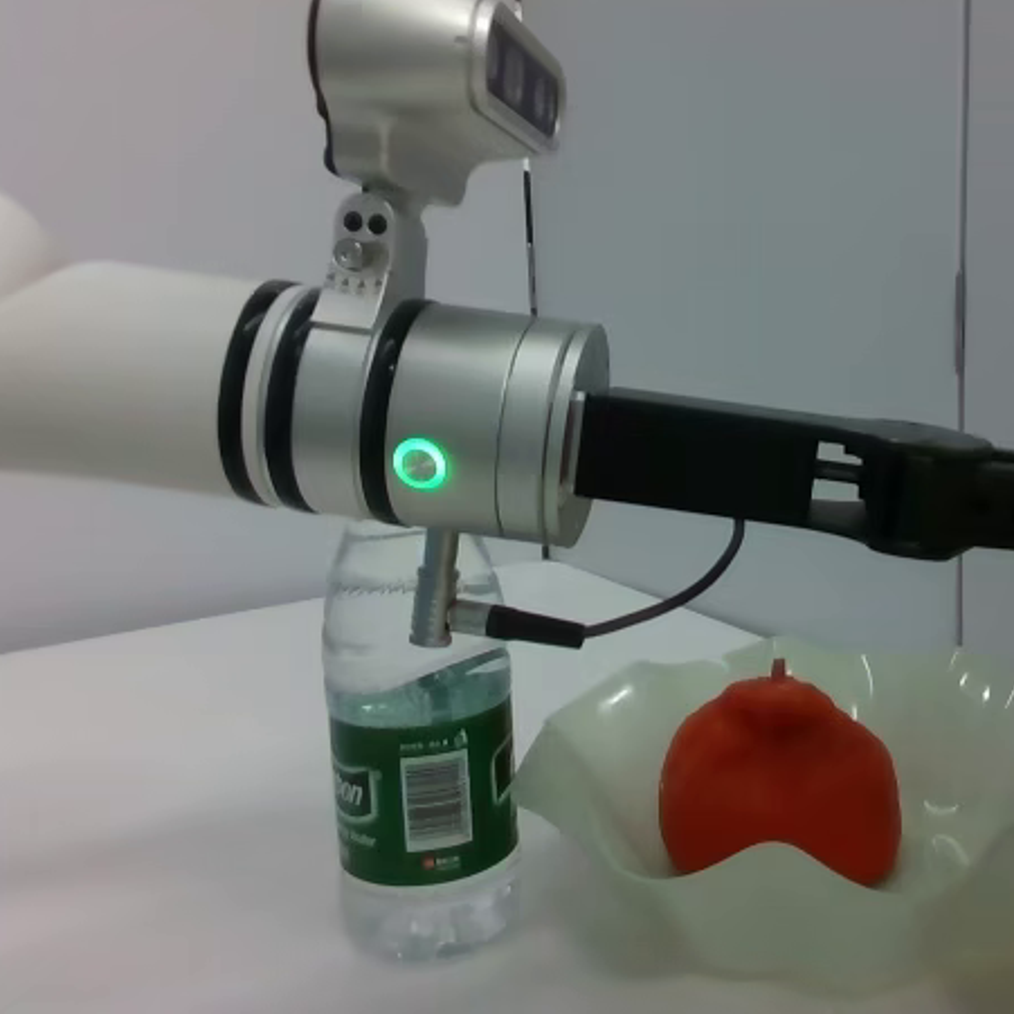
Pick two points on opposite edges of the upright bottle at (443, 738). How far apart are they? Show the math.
Real span: about 5.6 cm
Edge pixels: (330, 744), (510, 735)
Span in the image = sqrt((510 - 330)^2 + (744 - 735)^2) = 180 px
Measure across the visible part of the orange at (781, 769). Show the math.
Real span: about 8.3 cm
Edge pixels: (663, 762), (896, 776)
Span in the image = sqrt((896 - 663)^2 + (776 - 762)^2) = 233 px
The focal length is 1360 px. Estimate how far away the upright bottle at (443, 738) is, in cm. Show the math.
Depth = focal length * real span / span in the image = 1360 * 5.6 / 180 = 42.3 cm
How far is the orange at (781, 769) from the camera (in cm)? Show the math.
Depth = focal length * real span / span in the image = 1360 * 8.3 / 233 = 48.4 cm
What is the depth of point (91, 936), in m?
0.47
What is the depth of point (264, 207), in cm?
84.8
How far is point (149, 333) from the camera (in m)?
0.33
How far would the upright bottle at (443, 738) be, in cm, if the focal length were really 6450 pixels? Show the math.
Depth = focal length * real span / span in the image = 6450 * 5.6 / 180 = 200.7 cm
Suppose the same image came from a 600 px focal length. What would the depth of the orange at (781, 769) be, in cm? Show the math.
Depth = focal length * real span / span in the image = 600 * 8.3 / 233 = 21.4 cm
